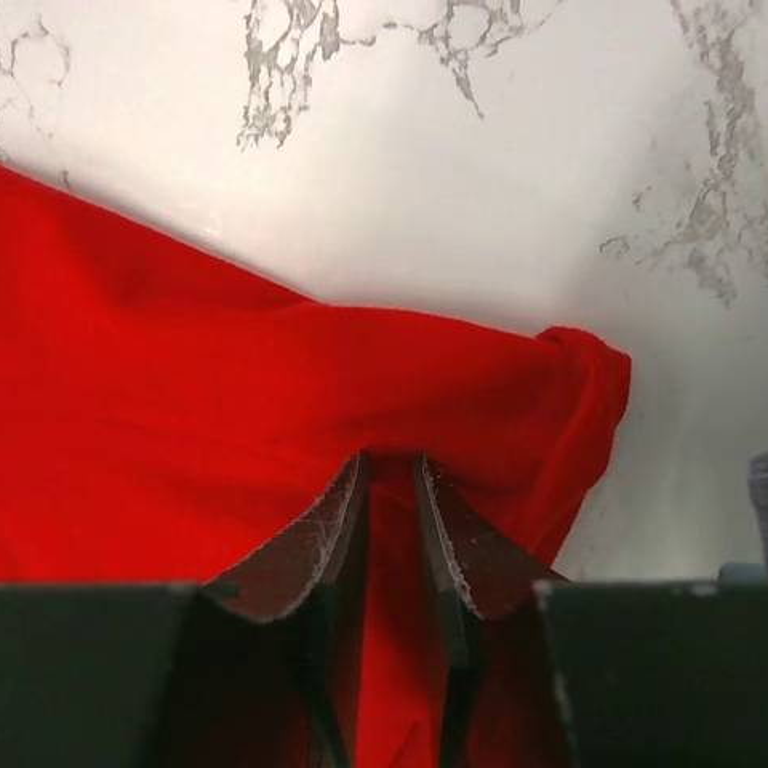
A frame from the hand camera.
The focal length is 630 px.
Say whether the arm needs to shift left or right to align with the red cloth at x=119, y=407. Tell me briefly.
Left, that's it.
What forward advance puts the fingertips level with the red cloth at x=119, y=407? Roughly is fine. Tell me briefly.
16 millimeters.
